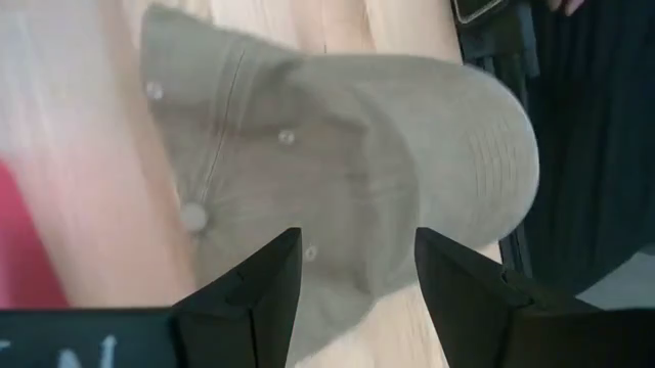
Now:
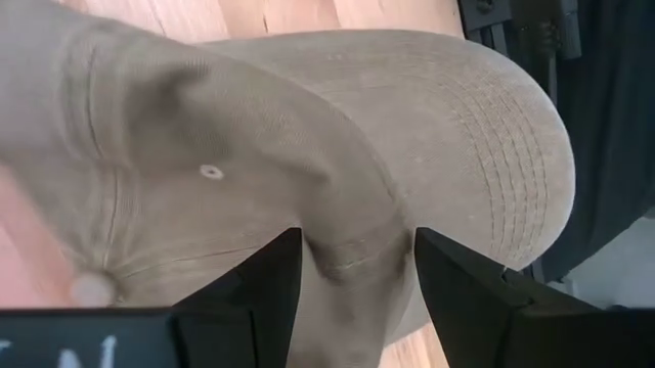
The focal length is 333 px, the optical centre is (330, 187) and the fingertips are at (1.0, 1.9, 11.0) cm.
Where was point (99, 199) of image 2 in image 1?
[207, 151]
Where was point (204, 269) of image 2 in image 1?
[266, 211]
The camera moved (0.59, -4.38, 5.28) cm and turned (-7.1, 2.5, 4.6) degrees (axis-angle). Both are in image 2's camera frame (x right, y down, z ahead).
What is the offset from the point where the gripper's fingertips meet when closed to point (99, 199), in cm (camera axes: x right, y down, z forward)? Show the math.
In image 1: (207, 151)
Lens distortion: small
Corrected for the turn = (207, 151) rotated by (7.1, -2.5, -4.6) degrees = (183, 119)
Shift in x = 183 - 99 = 84 px
Pixels from centre = 183 - 330 = -147 px
Depth = (focal length × move right - pixels from centre × move ahead) / shift = (333 × 0.59 - (-147) × 5.28) / 84 = (196.47 - (-776.16)) / 84 = 972.63 / 84 = 11.6 cm
Right of the camera = (x - centre x) × depth / focal length = (99 - 330) × 11.6 / 333 = -8.0 cm
Down from the camera = (y - centre y) × depth / focal length = (199 - 187) × 11.6 / 333 = 0.4 cm
From the fingertips = (right, down, depth) - fingertips = (-8.0, 0.4, 11.6) - (1.0, 1.9, 11.0) = (-9.0, -1.5, 0.6) cm
Between the fingers? no
